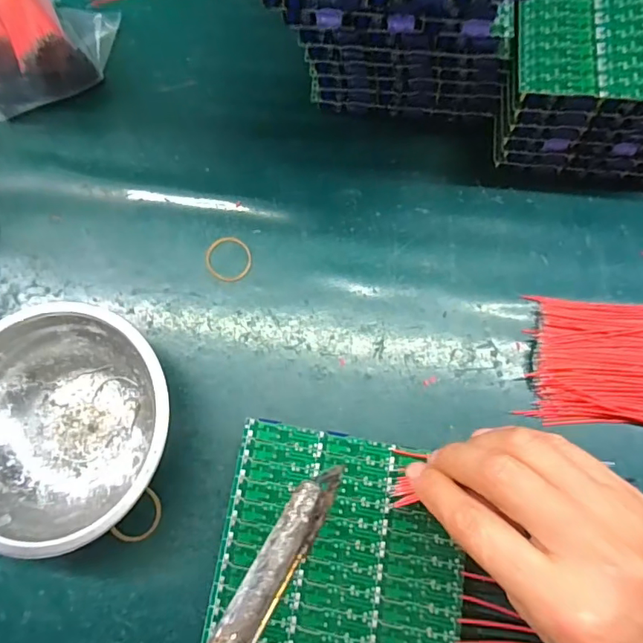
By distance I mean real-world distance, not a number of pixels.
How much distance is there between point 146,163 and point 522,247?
0.264 meters

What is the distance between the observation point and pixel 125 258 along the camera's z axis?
1.052 ft

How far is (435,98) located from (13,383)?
0.328 metres

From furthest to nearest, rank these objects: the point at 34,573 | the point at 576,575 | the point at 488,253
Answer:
1. the point at 488,253
2. the point at 34,573
3. the point at 576,575

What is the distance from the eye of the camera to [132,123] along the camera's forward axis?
13.74 inches

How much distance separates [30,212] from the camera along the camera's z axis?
1.081 ft

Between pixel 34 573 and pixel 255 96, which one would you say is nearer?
pixel 34 573

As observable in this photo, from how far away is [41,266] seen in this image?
12.60 inches

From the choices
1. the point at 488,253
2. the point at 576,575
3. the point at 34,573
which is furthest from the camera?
the point at 488,253

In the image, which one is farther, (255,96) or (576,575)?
(255,96)

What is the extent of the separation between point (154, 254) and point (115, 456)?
130 mm

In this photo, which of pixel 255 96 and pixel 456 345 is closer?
pixel 456 345

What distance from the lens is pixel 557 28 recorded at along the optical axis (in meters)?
0.281

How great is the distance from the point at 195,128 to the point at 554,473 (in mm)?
306

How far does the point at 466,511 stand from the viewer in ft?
0.716

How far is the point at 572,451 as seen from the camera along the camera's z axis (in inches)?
9.01

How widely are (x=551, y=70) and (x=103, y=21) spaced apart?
0.319 meters

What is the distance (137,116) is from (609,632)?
15.23 inches

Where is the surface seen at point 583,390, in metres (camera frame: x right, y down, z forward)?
(0.148, 0.038, 0.299)

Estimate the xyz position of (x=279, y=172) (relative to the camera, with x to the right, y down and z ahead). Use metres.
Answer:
(-0.030, -0.105, 0.340)

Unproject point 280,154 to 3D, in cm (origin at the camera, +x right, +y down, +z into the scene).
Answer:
(-3.0, -11.9, 34.3)

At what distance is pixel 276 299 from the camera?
31.8cm

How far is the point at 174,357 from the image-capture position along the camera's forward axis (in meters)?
0.308
